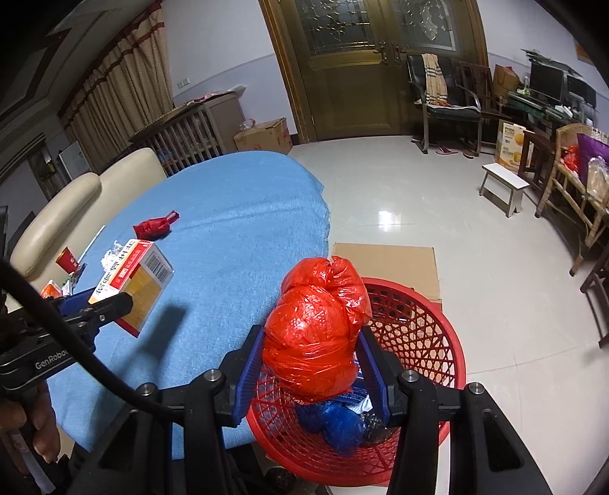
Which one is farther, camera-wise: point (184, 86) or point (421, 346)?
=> Point (184, 86)
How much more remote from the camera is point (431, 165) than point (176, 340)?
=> 131.7 cm
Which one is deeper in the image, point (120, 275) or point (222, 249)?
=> Point (222, 249)
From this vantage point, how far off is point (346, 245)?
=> 50.6 cm
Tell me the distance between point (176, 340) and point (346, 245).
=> 38.9 cm
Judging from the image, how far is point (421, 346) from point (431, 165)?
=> 177.6 cm
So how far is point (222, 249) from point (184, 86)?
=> 290.1 cm
